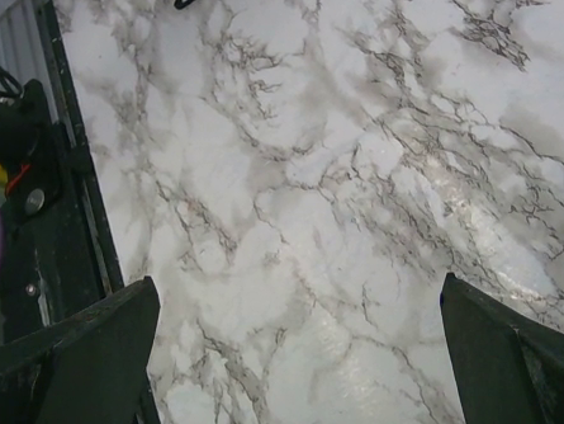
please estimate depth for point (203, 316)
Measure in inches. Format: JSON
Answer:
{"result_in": 16.1}
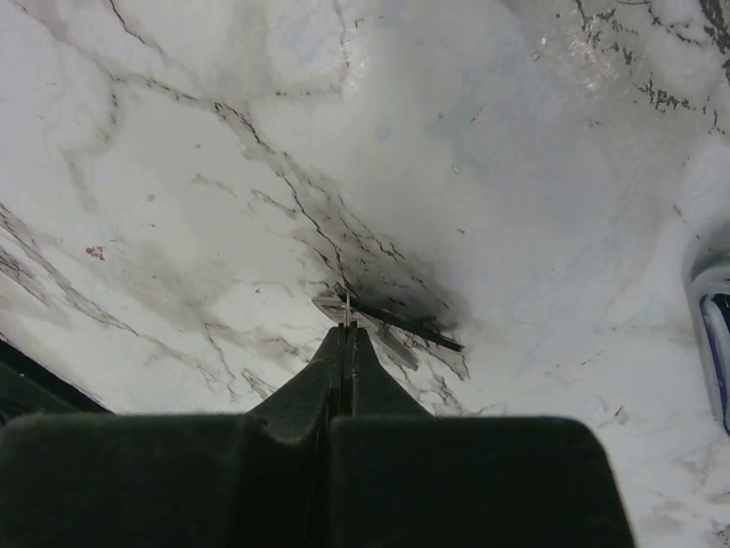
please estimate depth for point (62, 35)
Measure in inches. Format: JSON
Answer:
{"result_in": 4.6}
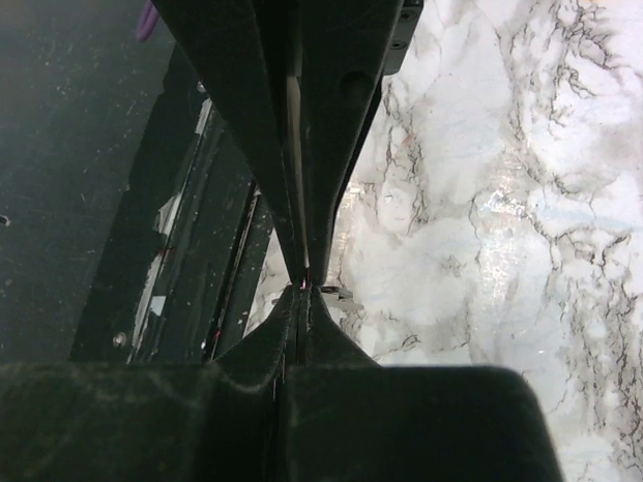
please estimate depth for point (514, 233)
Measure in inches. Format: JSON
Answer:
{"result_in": 11.2}
